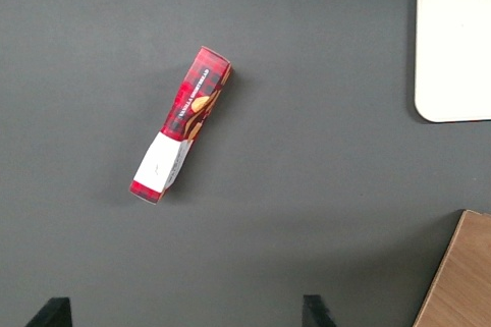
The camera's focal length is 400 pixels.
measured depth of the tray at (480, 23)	56.1 centimeters
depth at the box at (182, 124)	52.8 centimeters
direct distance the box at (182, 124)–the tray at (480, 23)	44.9 centimeters
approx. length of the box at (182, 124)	22.0 centimeters
